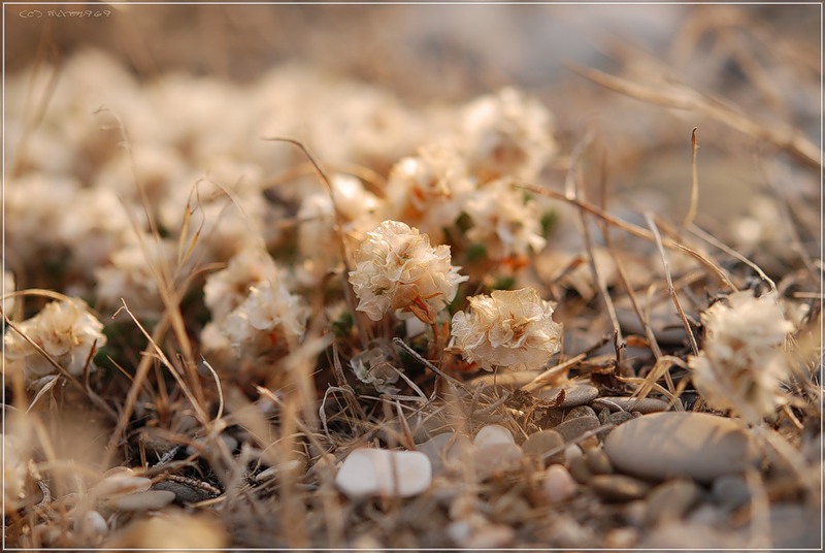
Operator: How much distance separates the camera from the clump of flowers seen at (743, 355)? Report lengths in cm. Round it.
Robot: It's 15 centimeters away.
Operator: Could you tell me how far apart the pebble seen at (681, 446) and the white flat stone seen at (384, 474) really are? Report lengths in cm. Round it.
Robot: They're about 4 centimeters apart.
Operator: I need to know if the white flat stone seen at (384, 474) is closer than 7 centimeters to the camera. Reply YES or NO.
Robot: NO
